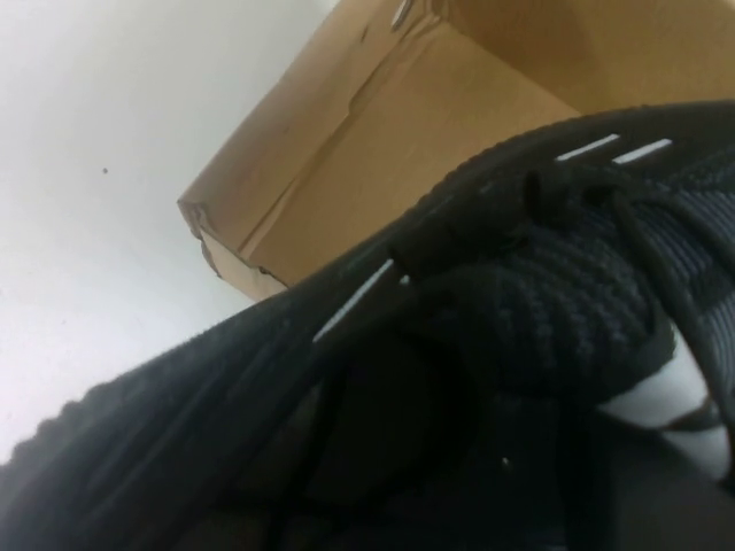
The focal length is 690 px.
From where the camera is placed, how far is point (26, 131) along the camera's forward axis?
1.264 ft

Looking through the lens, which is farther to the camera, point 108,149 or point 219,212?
point 108,149

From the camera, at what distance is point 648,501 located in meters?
0.070

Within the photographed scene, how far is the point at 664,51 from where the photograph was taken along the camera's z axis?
0.354m

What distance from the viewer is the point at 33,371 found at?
36.0 centimetres

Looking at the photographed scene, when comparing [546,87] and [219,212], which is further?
[546,87]

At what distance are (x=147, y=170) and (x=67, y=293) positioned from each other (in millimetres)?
80

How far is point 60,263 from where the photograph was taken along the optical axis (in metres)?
0.373

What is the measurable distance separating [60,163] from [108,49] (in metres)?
0.073

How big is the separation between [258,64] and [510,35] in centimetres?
14.7

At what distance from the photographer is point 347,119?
407mm

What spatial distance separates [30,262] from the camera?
0.371 metres

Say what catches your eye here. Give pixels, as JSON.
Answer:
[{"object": "shoe", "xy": [540, 299]}]

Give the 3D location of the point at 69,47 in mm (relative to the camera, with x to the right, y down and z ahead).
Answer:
(-164, -135, 398)

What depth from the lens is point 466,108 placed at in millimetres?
420

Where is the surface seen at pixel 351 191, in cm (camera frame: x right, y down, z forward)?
(-0.3, -5.3, 39.9)

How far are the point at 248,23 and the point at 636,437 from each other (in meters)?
0.384

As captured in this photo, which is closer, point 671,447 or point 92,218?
point 671,447
